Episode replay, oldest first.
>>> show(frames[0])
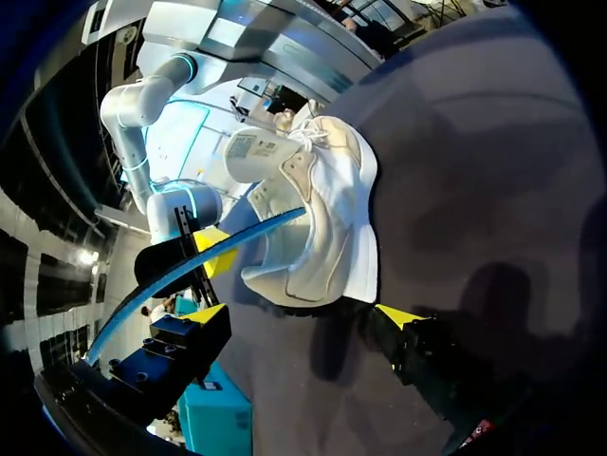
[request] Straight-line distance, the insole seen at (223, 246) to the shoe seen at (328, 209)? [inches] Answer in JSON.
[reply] {"answer_in": 3.7}
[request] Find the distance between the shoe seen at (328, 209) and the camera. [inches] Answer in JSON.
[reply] {"answer_in": 6.7}
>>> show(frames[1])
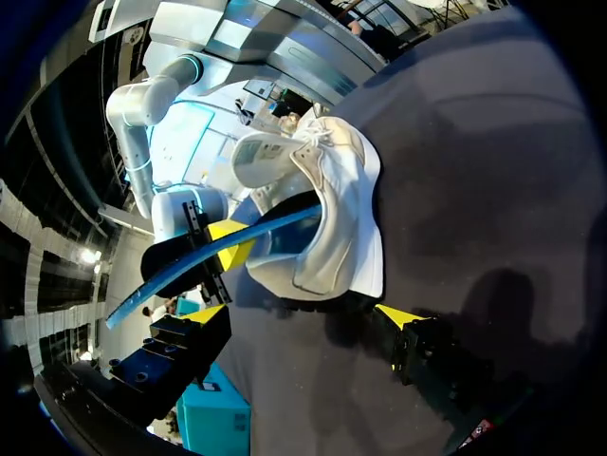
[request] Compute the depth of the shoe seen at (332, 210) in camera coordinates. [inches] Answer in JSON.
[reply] {"answer_in": 6.4}
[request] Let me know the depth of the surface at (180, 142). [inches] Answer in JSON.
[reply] {"answer_in": 63.7}
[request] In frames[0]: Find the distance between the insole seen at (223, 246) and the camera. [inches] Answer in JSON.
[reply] {"answer_in": 4.7}
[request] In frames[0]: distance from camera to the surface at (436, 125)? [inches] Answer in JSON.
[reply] {"answer_in": 6.5}
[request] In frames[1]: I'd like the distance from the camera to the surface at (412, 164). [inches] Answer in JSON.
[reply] {"answer_in": 7.5}
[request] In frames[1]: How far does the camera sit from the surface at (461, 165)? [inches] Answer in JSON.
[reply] {"answer_in": 5.4}
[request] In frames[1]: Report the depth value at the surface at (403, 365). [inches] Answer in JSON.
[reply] {"answer_in": 2.8}
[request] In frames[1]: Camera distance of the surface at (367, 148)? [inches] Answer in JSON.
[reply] {"answer_in": 9.0}
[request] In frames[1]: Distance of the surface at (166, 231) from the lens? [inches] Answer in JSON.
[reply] {"answer_in": 11.9}
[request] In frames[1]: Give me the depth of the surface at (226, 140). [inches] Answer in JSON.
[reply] {"answer_in": 115.3}
